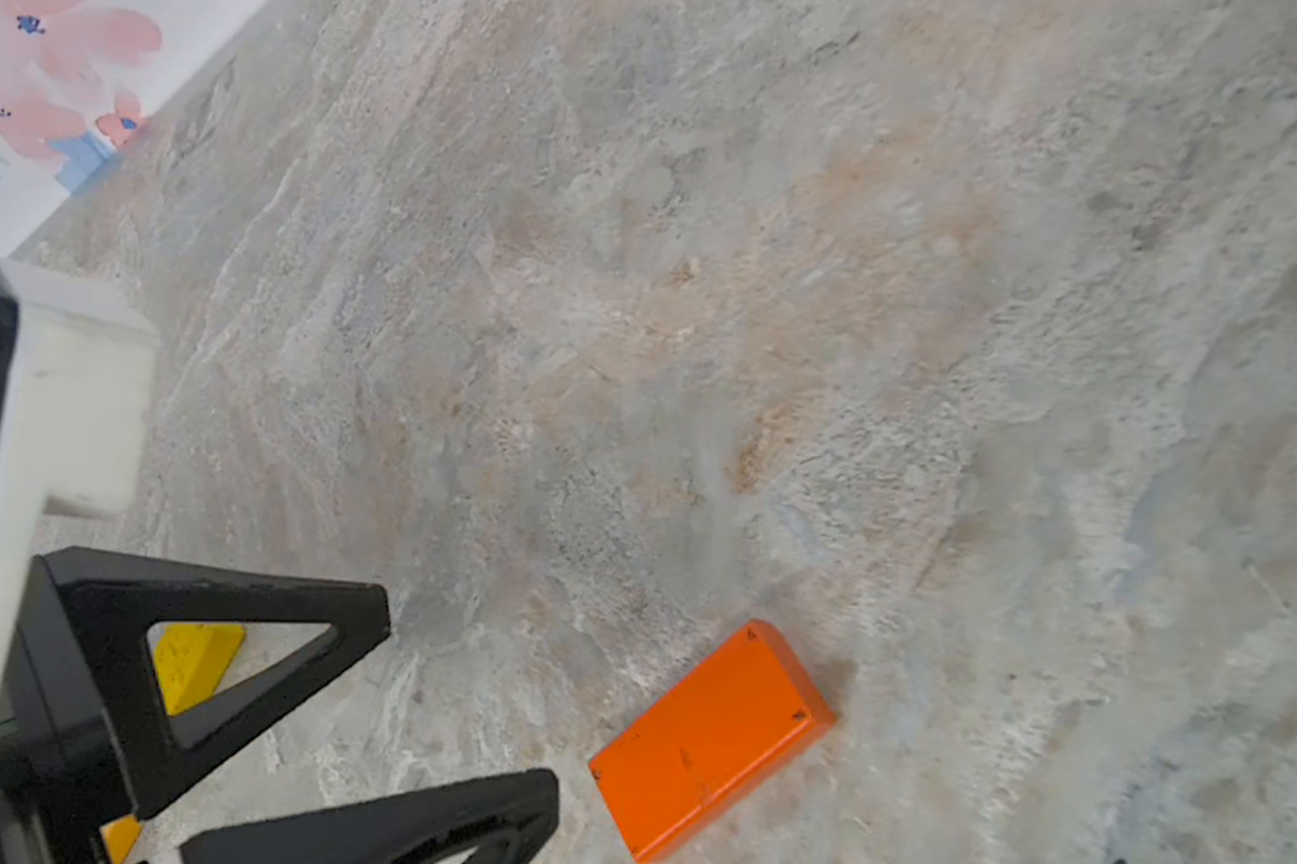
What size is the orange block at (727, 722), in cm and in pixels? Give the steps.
Physical size: about 6.3 cm
Edge pixels: (612, 811), (802, 666)
Size in pixels = sqrt((802 - 612)^2 + (811 - 666)^2) = 239 px
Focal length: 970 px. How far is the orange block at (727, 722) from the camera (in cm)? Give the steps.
Distance = focal length * physical size / size in pixels = 970 * 6.3 / 239 = 25.6 cm
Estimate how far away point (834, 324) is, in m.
0.261
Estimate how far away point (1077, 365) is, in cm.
22.2
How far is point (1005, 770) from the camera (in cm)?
21.6
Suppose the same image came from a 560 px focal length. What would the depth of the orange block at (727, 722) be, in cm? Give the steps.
Distance = focal length * physical size / size in pixels = 560 * 6.3 / 239 = 14.8 cm
